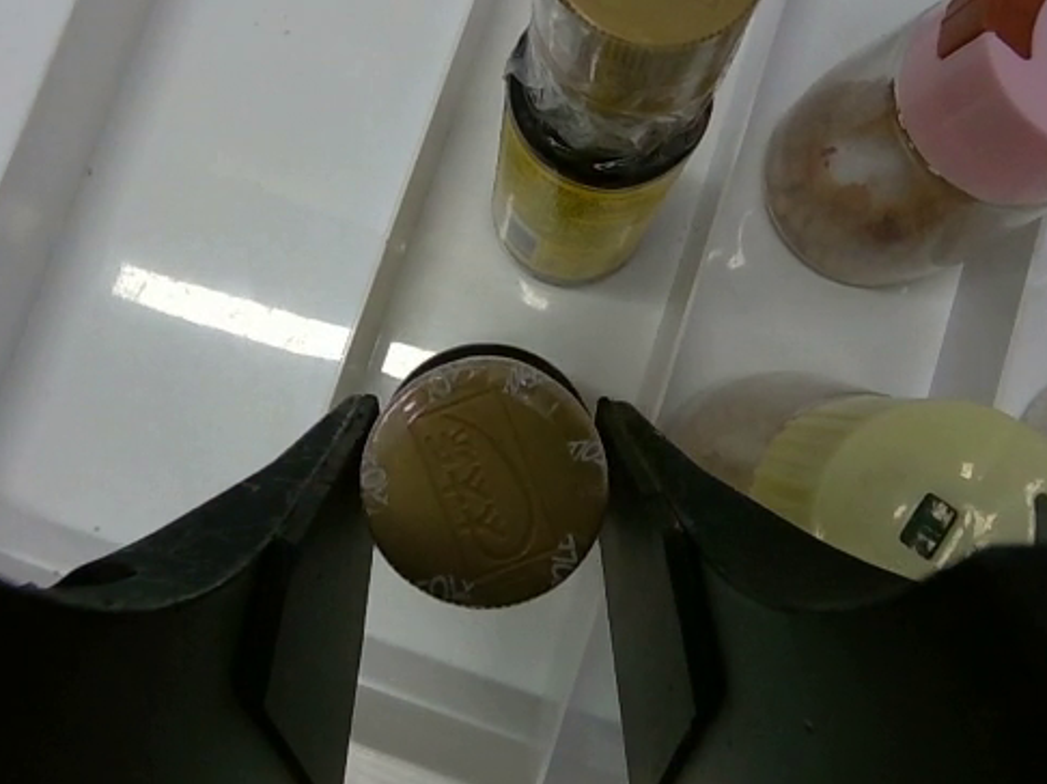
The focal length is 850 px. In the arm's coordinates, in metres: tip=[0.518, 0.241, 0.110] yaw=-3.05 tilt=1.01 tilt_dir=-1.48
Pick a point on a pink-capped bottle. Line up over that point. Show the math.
Pink-capped bottle: pixel (1026, 91)
Going straight down, the gripper lands at: (485, 416)
Gap right in the picture ≈ 0.094 m
Gap up in the picture ≈ 0.055 m
Picture right, in the arm's axes = (cos(yaw), sin(yaw)) = (cos(-3.05), sin(-3.05)) = (-0.996, -0.091)
Picture up, in the arm's axes = (-sin(yaw), cos(yaw)) = (0.091, -0.996)
Move = gap right × picture right + gap up × picture up = 0.094 × (-0.996, -0.091) + 0.055 × (0.091, -0.996) = (-0.089, -0.063) m
Goal = tip + move = (0.518, 0.241) + (-0.089, -0.063) = (0.429, 0.178) m
Distance to move = √((-0.089)² + (-0.063)²) = 0.109 m
Lined up already (within 0.02 m)? 0.109 ≥ 0.02, so no
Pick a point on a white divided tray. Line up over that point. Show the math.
White divided tray: pixel (227, 248)
Going straight down, the gripper lands at: (485, 416)
Gap right in the picture ≈ -0.079 m
Gap up in the picture ≈ 0.051 m
Picture right, in the arm's axes = (cos(yaw), sin(yaw)) = (cos(-3.05), sin(-3.05)) = (-0.996, -0.091)
Picture up, in the arm's axes = (-sin(yaw), cos(yaw)) = (0.091, -0.996)
Move = gap right × picture right + gap up × picture up = -0.079 × (-0.996, -0.091) + 0.051 × (0.091, -0.996) = (0.083, -0.044) m
Goal = tip + move = (0.518, 0.241) + (0.083, -0.044) = (0.601, 0.197) m
Distance to move = √(0.083² + (-0.044)²) = 0.094 m
Lined up already (within 0.02 m)? 0.094 ≥ 0.02, so no
